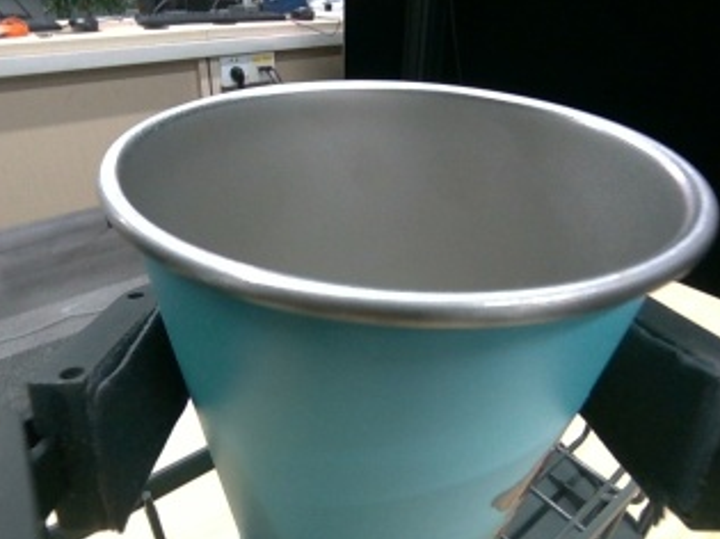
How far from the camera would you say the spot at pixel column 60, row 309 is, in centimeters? ~148.8 cm
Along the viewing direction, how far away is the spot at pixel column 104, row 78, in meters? ~1.234 m
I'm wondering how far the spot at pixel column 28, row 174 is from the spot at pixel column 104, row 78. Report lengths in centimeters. ~31.2 cm
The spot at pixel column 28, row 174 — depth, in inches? ~48.1 in
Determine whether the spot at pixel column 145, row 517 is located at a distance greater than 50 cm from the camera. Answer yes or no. No
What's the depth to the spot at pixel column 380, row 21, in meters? ~1.201 m
